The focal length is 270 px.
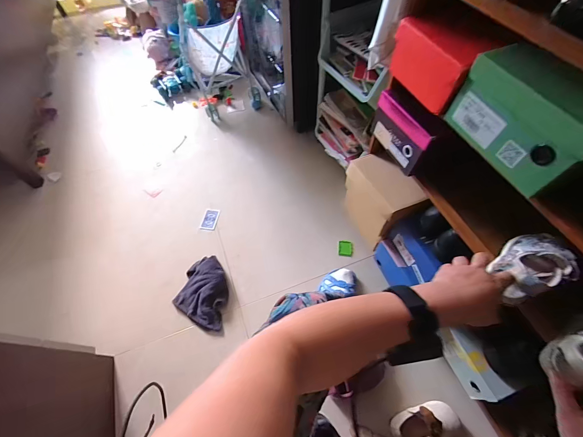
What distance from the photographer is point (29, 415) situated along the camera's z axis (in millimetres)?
497

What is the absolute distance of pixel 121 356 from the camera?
0.77m

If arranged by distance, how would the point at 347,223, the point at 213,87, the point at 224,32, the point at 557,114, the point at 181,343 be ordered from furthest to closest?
the point at 213,87, the point at 224,32, the point at 347,223, the point at 181,343, the point at 557,114

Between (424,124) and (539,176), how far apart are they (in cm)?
21.9

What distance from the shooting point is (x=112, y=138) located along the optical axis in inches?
51.08

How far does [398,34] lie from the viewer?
1.636 ft

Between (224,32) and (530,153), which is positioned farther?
(224,32)

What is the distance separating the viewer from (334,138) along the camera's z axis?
1.01 m

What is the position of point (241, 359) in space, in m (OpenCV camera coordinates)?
(-0.042, 0.118, 0.224)

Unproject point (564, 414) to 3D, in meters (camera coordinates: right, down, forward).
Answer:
(0.348, 0.251, 0.353)

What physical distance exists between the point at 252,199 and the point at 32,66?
1576mm

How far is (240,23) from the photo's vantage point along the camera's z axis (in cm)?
125.6

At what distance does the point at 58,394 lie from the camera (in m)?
0.55

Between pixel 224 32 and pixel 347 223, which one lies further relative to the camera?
pixel 224 32

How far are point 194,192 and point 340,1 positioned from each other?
2.700 feet

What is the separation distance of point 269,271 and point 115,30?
209.4cm

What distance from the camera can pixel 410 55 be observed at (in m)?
0.49

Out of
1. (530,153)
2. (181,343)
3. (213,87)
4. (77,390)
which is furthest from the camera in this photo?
(213,87)

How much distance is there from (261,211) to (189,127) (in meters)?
0.64

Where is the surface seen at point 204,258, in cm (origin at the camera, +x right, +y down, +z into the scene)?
(-30.0, 13.6, 90.7)

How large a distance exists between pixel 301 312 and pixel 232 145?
42.19 inches

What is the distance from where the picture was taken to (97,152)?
49.25 inches

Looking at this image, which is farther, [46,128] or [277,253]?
[46,128]
